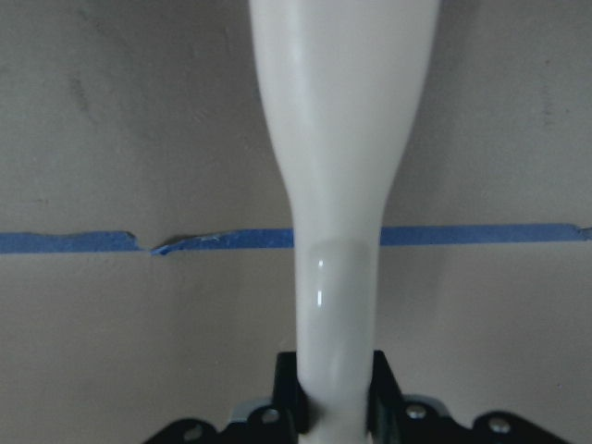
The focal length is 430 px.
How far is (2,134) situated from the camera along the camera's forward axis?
0.466 ft

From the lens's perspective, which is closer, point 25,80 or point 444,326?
point 25,80

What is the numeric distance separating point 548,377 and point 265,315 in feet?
0.59

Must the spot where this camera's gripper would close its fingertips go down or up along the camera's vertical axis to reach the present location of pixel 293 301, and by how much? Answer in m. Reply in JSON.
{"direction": "up", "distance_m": 0.022}

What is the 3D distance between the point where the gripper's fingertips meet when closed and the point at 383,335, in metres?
0.07

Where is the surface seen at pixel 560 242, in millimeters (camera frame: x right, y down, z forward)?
(119, 9, 195)

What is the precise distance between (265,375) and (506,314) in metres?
0.13

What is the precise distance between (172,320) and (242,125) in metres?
0.10

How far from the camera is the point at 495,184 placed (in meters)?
0.17

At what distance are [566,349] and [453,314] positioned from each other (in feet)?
0.27

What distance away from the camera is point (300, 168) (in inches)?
4.32

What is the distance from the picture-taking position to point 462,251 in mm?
191

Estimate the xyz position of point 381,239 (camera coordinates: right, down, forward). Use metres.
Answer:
(0.036, 0.007, 0.183)

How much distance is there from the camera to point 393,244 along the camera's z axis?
0.607ft

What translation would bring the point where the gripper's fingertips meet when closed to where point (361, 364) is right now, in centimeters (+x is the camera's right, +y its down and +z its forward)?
(0.6, -1.8, -4.1)

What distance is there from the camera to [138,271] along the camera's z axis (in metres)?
0.18

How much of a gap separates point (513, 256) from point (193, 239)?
0.469 ft

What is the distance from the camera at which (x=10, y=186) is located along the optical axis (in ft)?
0.50

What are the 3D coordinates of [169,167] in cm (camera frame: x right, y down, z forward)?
(-4.6, -2.0, 15.5)

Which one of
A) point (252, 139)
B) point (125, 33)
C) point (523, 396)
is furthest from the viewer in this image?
point (523, 396)

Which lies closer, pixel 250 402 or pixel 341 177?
pixel 341 177

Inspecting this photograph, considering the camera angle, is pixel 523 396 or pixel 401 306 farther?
pixel 523 396

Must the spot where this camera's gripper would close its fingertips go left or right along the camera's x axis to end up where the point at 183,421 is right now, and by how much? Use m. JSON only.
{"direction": "left", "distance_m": 0.041}

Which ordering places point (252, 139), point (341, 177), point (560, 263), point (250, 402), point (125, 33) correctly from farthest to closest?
point (250, 402), point (560, 263), point (252, 139), point (125, 33), point (341, 177)

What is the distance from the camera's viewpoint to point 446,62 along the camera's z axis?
0.14m

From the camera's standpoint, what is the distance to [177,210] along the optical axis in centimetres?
16.5
